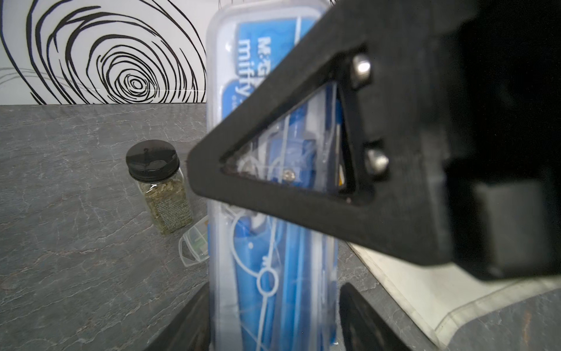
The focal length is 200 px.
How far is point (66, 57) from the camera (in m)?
0.34
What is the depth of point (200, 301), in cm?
7.9
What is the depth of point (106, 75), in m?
0.38
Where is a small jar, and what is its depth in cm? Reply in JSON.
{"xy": [152, 160], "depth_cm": 18.0}
